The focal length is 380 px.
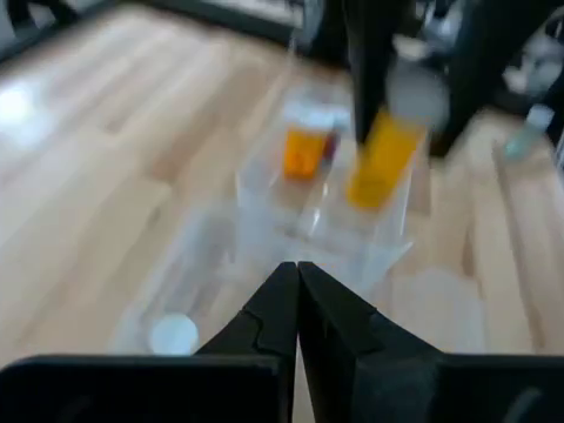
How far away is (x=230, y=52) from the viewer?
0.61m

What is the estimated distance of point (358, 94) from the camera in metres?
0.15

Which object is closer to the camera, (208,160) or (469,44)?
(469,44)

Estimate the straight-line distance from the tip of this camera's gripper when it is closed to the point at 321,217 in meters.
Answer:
0.29

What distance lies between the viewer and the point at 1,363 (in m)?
0.25

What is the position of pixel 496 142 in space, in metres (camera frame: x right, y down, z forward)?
(0.313, -0.100, 0.565)

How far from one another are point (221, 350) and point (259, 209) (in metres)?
0.33

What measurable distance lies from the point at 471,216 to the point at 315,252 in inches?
7.96

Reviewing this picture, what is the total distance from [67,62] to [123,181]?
0.25m

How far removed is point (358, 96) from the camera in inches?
6.06

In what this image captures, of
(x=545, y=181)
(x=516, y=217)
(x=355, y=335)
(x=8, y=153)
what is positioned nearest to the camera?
(x=355, y=335)

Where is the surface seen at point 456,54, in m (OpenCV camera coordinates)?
(0.065, -0.059, 0.144)

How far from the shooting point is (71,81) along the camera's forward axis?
0.47 meters

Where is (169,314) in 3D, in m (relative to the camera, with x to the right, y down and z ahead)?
(-0.088, 0.081, 0.295)

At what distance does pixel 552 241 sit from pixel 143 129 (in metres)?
0.48

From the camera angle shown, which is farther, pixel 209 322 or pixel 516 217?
pixel 516 217

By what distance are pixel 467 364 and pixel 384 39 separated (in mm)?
134

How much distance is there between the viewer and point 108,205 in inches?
13.89

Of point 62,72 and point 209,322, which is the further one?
point 62,72

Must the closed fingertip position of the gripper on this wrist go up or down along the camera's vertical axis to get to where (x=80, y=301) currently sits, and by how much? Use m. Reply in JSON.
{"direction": "down", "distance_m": 0.050}

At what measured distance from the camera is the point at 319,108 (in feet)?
1.27

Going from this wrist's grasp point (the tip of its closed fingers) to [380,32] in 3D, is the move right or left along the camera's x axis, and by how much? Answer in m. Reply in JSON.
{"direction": "right", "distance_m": 0.030}

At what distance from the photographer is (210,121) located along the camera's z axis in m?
0.47

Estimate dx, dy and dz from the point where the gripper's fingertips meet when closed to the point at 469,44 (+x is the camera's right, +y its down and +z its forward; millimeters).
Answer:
(60, -79, 27)

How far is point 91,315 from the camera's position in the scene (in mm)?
282

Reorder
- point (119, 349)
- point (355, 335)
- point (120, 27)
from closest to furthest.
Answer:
point (355, 335) → point (119, 349) → point (120, 27)

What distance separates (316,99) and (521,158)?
0.30 m
